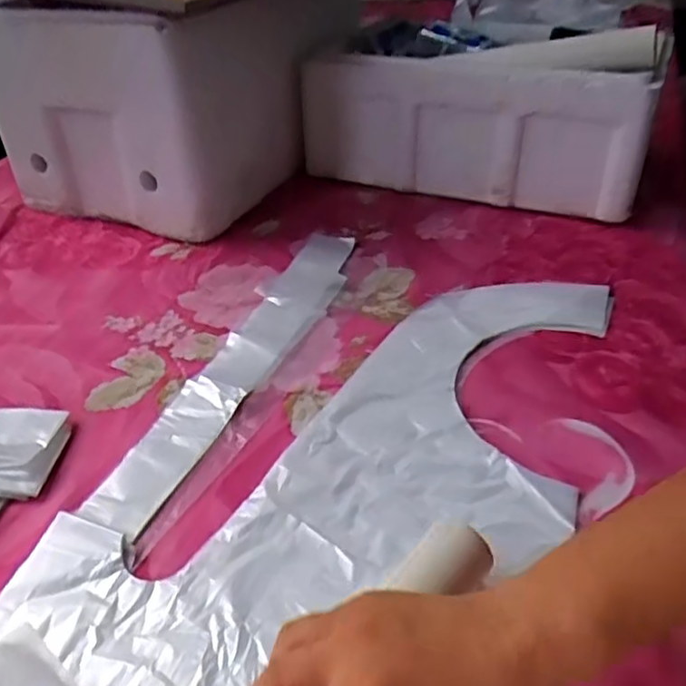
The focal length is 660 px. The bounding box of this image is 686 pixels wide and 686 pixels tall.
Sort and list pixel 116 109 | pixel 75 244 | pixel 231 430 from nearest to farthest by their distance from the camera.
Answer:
pixel 231 430 < pixel 116 109 < pixel 75 244

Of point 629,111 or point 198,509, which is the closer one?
point 198,509

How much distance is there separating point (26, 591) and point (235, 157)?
528 millimetres

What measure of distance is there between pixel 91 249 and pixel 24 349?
179 mm

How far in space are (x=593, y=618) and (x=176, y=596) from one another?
0.228 m

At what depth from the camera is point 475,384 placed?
0.531 m

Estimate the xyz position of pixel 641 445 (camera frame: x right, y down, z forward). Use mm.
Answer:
(209, 71, 475)

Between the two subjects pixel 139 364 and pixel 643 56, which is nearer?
pixel 139 364

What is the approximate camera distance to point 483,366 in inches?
21.63

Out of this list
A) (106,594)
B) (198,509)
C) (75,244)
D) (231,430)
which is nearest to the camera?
(106,594)

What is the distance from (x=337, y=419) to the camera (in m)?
0.495

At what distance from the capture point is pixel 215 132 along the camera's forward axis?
72.2 centimetres

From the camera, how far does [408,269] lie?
0.659 m

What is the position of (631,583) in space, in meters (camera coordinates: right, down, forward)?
(0.126, 0.105, 0.299)

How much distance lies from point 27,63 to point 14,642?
1.853 feet

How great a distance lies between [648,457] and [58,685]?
0.385 m

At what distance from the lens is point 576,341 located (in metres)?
0.575

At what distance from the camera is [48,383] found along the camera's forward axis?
54.0 cm

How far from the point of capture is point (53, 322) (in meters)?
0.613

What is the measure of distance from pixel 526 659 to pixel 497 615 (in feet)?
0.067

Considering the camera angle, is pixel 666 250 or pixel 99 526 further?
pixel 666 250

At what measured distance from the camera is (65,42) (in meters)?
0.616

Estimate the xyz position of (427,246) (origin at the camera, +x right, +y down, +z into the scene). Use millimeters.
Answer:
(90, -102, 704)
